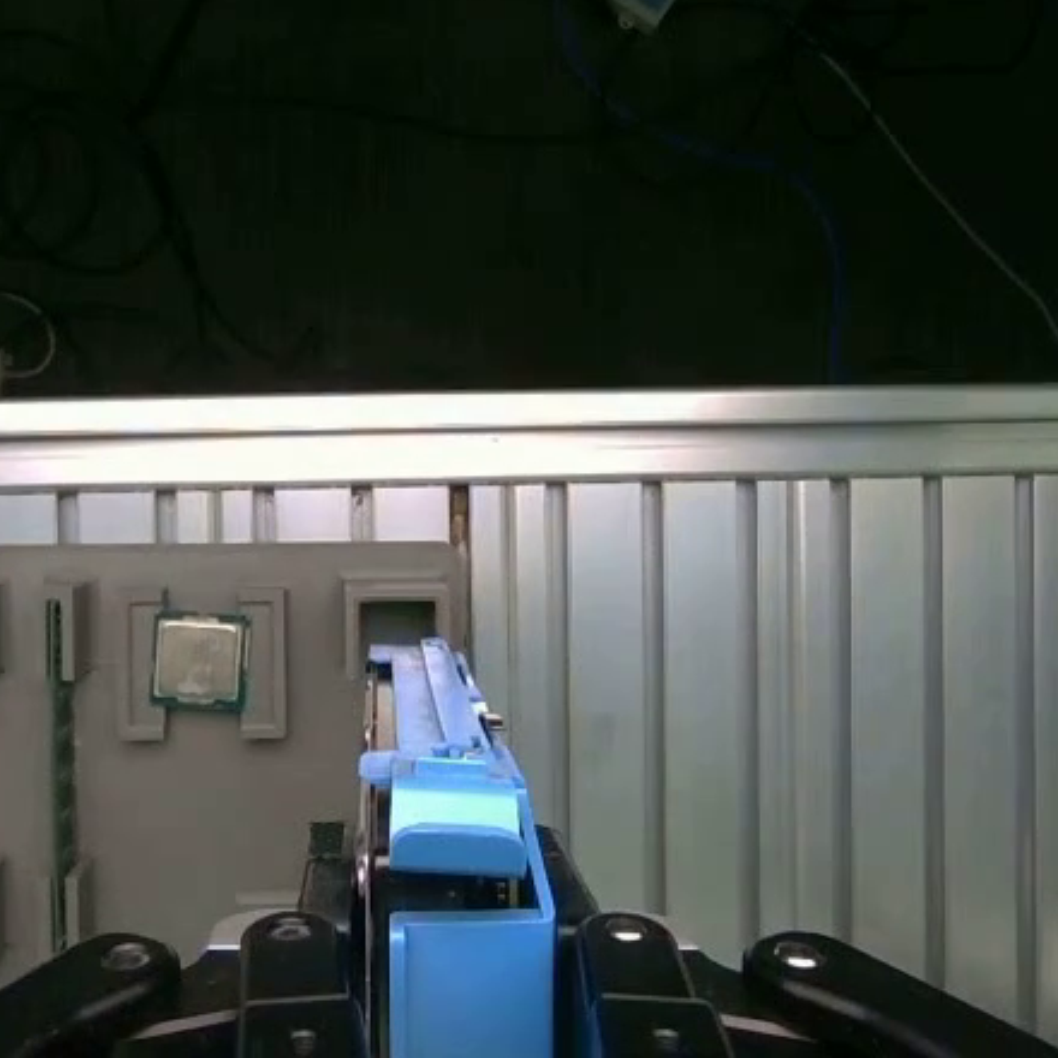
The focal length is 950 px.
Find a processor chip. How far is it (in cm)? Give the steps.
Location: (200, 648)
Edges: (196, 708), (203, 617)
Apparent span = √((203 - 196)² + (708 - 617)²) = 91 px
Physical span ≈ 3.6 cm
Distance from the camera = focal length × physical span / apparent span = 950 × 3.6 / 91 = 37.6 cm
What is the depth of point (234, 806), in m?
0.379
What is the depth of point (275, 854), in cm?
38.0
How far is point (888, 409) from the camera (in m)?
0.392
